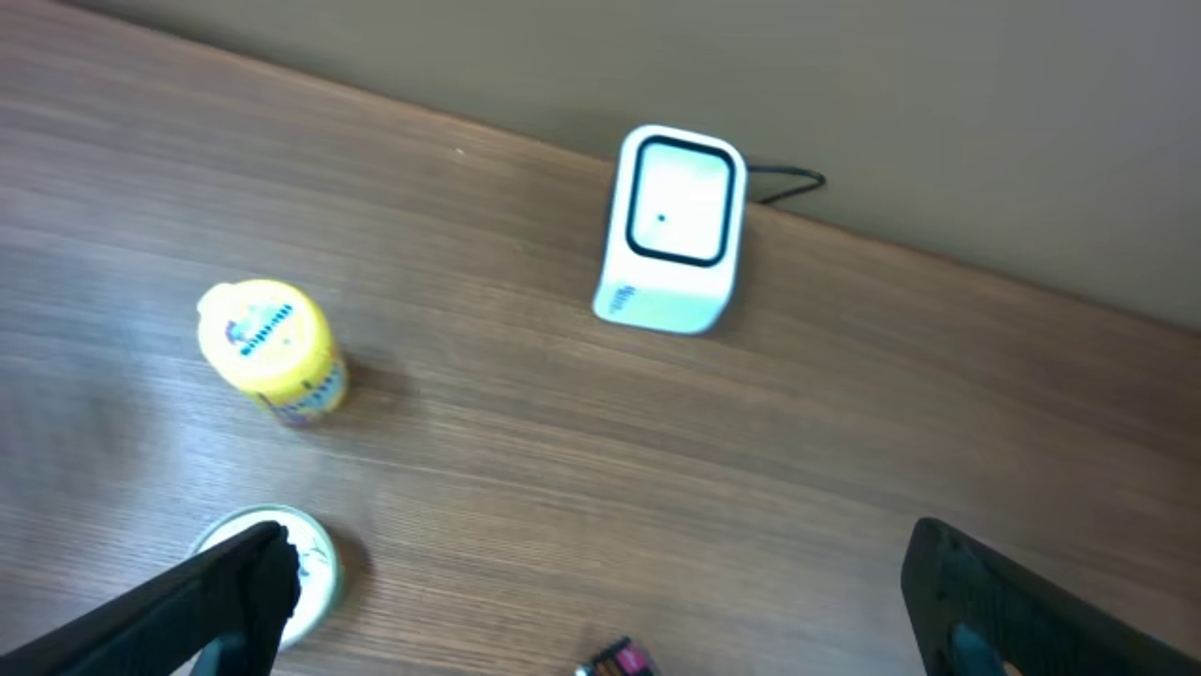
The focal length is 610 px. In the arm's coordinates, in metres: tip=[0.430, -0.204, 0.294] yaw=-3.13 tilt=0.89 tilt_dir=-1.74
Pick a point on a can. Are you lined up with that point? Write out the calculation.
Can: at (265, 335)
Spot straight below the gripper: (486, 592)
Gap right in the picture ≈ -0.123 m
Gap up in the picture ≈ 0.113 m
Picture right, in the arm's axes = (cos(yaw), sin(yaw)) = (cos(-3.13), sin(-3.13)) = (-1.000, -0.012)
Picture up, in the arm's axes = (-sin(yaw), cos(yaw)) = (0.012, -1.000)
Move = gap right × picture right + gap up × picture up = -0.123 × (-1.000, -0.012) + 0.113 × (0.012, -1.000) = (0.124, -0.112) m
Goal = tip + move = (0.430, -0.204) + (0.124, -0.112) = (0.554, -0.316) m
Distance to move = √(0.124² + (-0.112)²) = 0.167 m
Lined up (within 0.02 m)? 0.167 ≥ 0.02, so no
